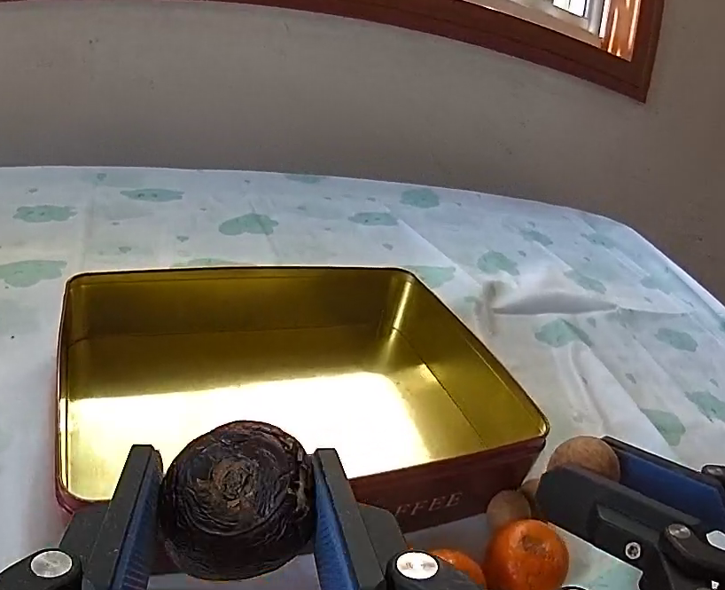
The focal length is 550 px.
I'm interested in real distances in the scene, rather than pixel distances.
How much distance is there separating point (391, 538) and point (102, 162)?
75.2 cm

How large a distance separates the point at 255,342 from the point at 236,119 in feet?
1.596

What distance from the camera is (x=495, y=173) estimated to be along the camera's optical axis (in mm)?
916

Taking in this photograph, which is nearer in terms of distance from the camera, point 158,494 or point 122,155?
point 158,494

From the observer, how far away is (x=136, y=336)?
330 millimetres

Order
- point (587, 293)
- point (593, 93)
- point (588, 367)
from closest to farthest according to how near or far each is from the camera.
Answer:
point (588, 367)
point (587, 293)
point (593, 93)

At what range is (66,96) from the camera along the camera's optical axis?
638mm

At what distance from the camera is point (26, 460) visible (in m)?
0.223

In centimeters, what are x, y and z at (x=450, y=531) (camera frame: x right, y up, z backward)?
(5.0, -11.8, -25.9)

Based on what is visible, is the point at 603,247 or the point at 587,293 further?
the point at 603,247

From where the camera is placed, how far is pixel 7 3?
0.547 m

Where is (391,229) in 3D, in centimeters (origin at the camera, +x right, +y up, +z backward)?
(3.3, 7.2, -60.4)

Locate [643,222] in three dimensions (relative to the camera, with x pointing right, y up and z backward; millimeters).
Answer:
(632, 161, -1090)

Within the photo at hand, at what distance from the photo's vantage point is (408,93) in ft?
2.631

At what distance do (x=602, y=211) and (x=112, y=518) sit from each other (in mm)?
1117

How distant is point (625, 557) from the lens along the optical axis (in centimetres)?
12.6

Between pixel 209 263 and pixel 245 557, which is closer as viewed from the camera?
pixel 245 557

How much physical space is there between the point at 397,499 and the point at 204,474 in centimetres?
14.4

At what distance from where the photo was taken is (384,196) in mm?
697

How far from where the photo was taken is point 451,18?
758mm

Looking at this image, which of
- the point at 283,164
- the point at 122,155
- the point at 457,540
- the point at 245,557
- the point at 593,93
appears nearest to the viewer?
the point at 245,557

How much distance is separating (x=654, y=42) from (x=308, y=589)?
3.593 ft

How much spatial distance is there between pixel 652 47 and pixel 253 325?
0.980 meters
